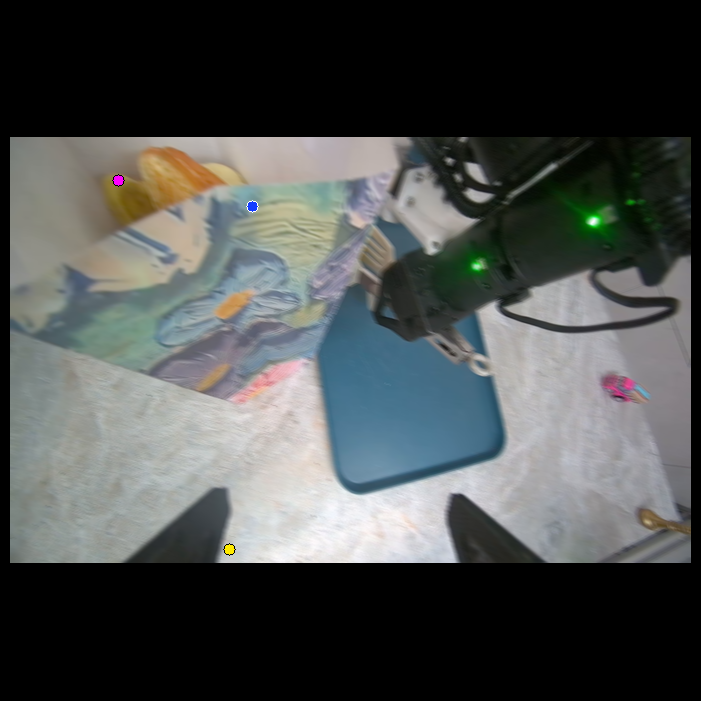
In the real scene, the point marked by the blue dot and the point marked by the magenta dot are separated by 188 mm, point to point.
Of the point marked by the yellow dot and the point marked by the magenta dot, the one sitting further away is the point marked by the yellow dot.
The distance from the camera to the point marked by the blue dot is 68 mm.
